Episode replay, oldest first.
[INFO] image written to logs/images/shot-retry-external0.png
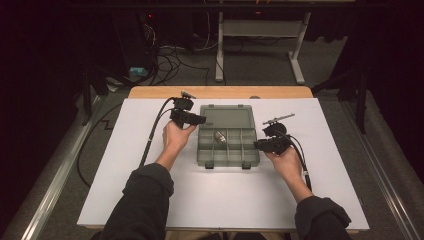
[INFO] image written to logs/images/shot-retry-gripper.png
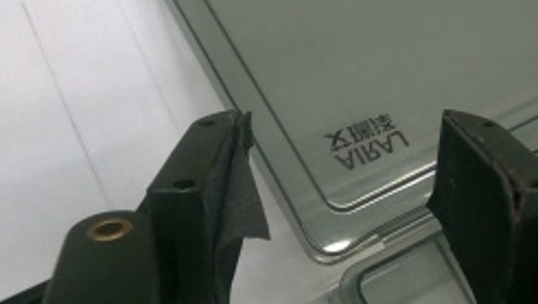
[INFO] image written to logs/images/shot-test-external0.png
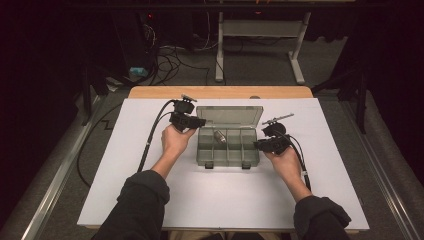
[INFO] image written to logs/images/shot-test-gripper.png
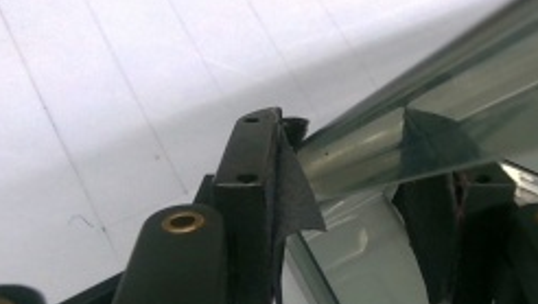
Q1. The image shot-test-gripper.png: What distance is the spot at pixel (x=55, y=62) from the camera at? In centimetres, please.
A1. 19.2

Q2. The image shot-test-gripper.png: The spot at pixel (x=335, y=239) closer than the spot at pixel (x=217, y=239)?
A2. No

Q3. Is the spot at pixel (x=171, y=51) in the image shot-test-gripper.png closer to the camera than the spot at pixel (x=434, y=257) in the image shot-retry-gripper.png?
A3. No

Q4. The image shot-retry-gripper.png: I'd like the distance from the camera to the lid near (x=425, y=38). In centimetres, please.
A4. 19.9

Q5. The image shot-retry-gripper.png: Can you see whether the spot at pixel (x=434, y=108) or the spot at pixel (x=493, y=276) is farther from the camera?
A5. spot at pixel (x=434, y=108)

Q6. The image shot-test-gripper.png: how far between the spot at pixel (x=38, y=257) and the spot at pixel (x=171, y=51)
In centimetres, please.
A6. 9.1

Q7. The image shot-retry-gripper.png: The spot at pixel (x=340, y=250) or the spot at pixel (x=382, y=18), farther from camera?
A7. spot at pixel (x=382, y=18)

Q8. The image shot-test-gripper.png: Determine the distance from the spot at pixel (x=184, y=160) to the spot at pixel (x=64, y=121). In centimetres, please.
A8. 4.6

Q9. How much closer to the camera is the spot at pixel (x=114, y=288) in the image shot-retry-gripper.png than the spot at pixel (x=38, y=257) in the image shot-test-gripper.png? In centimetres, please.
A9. 9.9

